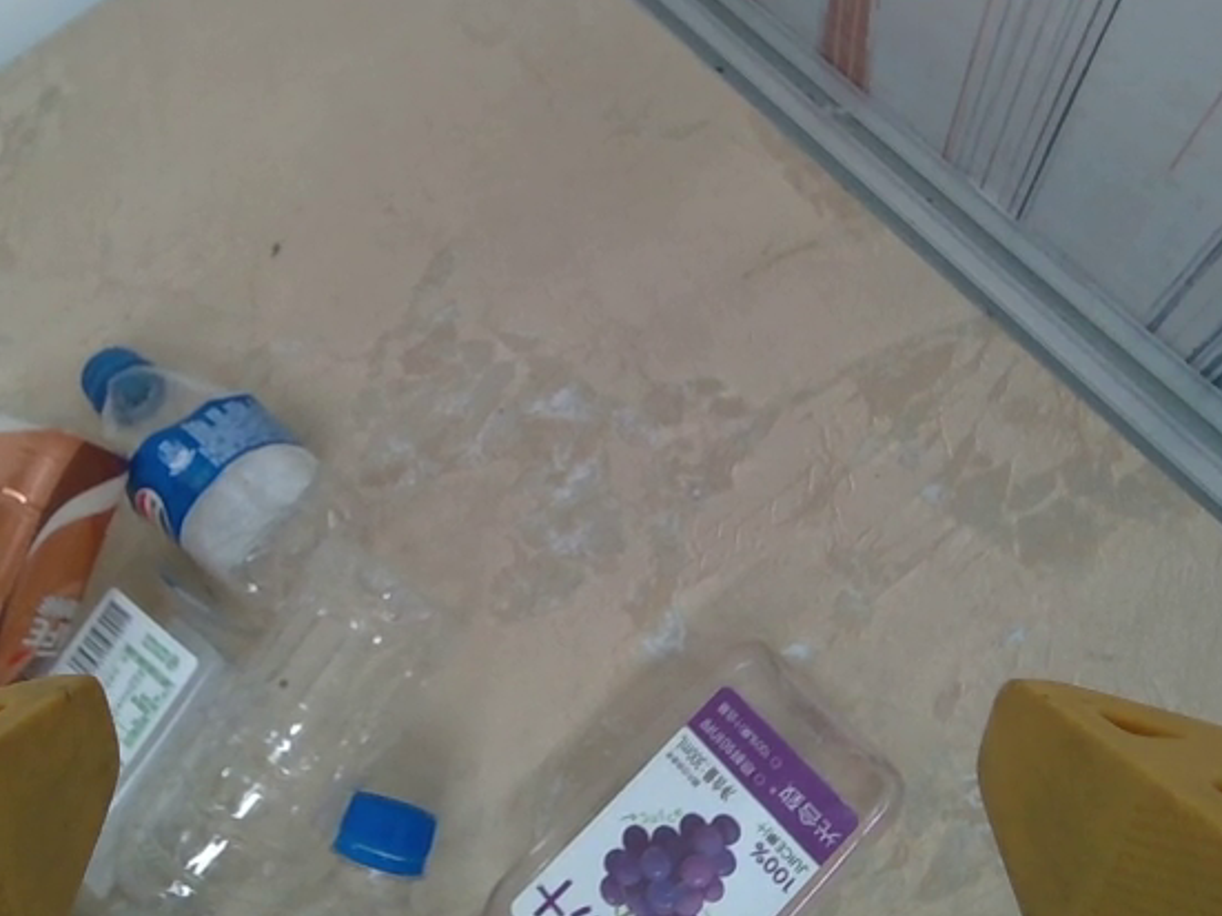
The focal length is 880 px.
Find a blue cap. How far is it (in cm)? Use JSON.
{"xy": [384, 832], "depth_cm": 27.4}
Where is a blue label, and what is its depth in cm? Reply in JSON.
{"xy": [178, 460], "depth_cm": 33.6}
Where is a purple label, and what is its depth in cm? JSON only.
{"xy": [759, 759], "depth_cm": 25.6}
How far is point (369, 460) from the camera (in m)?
0.371
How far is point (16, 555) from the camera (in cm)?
29.2
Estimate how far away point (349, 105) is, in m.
0.454
